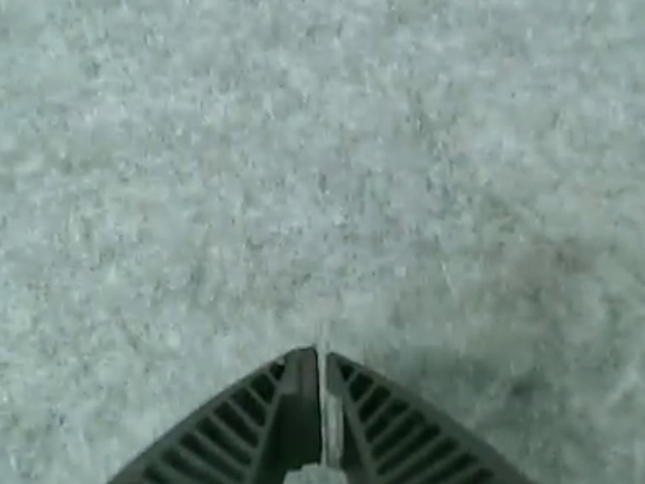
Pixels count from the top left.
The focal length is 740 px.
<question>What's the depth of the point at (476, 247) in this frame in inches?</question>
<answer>8.0 inches</answer>
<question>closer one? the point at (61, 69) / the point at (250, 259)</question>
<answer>The point at (250, 259)</answer>
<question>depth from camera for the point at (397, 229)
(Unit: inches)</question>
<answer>8.1 inches</answer>
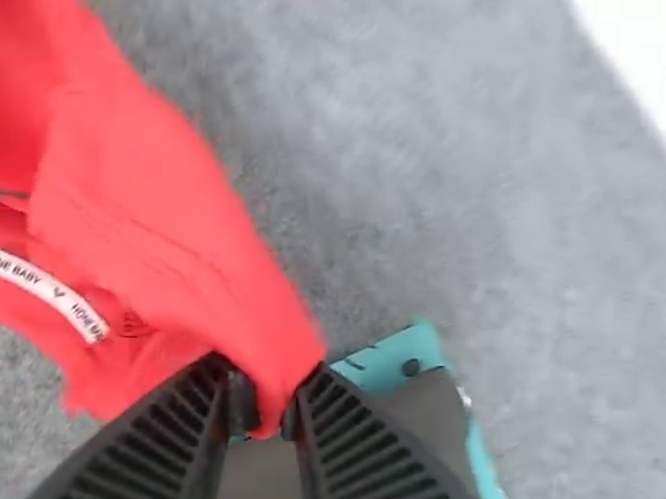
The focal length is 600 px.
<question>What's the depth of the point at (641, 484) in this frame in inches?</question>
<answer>17.3 inches</answer>
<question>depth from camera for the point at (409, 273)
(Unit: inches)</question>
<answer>13.8 inches</answer>
